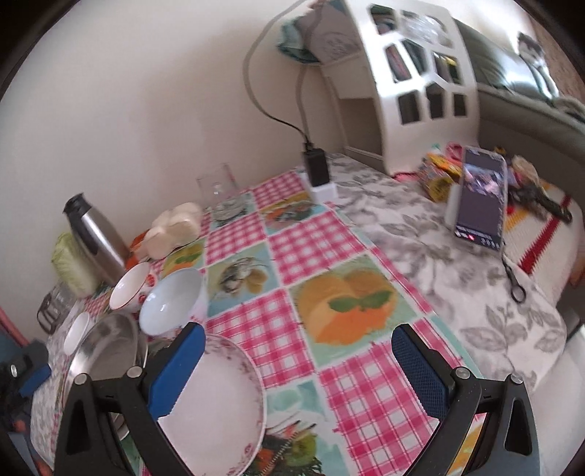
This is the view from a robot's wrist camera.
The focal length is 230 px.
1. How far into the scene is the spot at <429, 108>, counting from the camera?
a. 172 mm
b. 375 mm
b.
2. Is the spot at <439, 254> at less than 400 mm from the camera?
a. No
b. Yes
b.
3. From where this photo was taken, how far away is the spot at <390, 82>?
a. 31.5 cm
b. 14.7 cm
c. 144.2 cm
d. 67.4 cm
a.
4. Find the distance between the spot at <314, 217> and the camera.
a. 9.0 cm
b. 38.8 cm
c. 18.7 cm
b.
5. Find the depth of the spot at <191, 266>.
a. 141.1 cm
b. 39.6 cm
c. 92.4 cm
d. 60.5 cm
b.
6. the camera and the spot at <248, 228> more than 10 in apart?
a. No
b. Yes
b.
